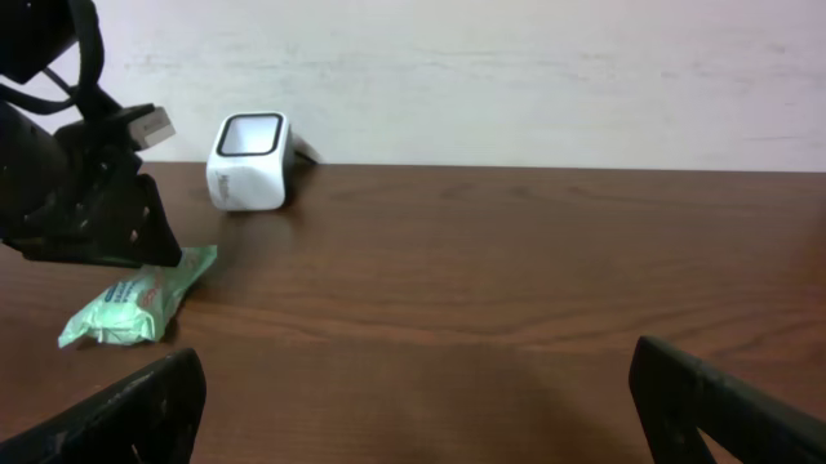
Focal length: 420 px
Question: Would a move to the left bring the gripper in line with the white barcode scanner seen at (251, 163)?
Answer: yes

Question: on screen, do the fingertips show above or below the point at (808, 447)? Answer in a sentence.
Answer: In the picture, the fingertips are above the point at (808, 447).

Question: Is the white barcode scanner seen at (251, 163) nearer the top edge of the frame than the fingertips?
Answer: Yes.

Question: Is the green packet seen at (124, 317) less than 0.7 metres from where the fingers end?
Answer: yes

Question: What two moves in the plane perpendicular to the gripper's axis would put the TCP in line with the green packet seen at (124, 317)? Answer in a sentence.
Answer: The alignment correction needed for the green packet seen at (124, 317) in the tool frame is 0.209 metres left and 0.113 metres down.

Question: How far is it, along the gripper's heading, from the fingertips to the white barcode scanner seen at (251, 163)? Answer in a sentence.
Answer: The approach depth from the fingertips to the white barcode scanner seen at (251, 163) is about 0.385 metres.

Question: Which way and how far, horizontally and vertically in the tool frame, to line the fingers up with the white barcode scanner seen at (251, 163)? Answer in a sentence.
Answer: To line the gripper up with the white barcode scanner seen at (251, 163) in its own frame, it should move 0.180 metres left and 0.055 metres down.

